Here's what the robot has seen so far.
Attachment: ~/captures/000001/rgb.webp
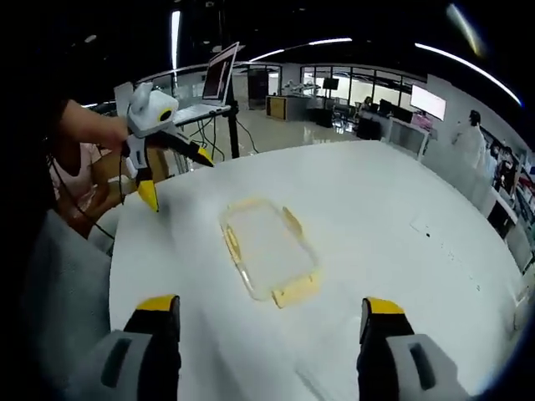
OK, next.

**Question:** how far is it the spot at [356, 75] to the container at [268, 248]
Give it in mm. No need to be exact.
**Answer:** About 5673 mm.

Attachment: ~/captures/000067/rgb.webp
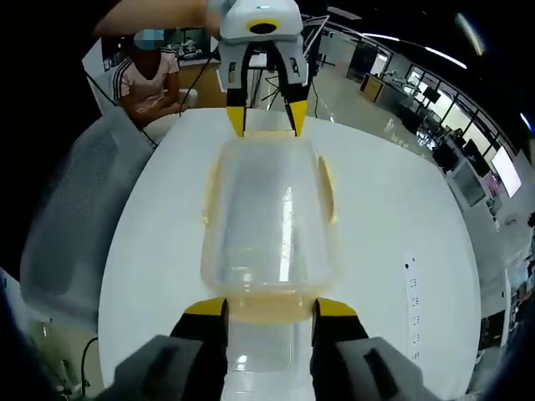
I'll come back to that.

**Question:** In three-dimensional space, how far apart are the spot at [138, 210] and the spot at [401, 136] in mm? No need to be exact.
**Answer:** Best guess: 3889 mm.

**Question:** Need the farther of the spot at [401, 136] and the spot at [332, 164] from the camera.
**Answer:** The spot at [401, 136], it's more distant.

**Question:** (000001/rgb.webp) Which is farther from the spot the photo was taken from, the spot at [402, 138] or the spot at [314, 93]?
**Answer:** The farther one is the spot at [314, 93].

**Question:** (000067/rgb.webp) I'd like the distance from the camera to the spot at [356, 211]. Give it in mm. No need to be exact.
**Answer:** About 333 mm.

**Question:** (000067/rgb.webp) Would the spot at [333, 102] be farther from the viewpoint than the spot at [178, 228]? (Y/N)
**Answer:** Y

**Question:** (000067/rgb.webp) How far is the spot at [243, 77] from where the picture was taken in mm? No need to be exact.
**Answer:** The depth is 153 mm.

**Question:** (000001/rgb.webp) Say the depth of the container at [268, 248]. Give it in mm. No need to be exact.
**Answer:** Roughly 260 mm.

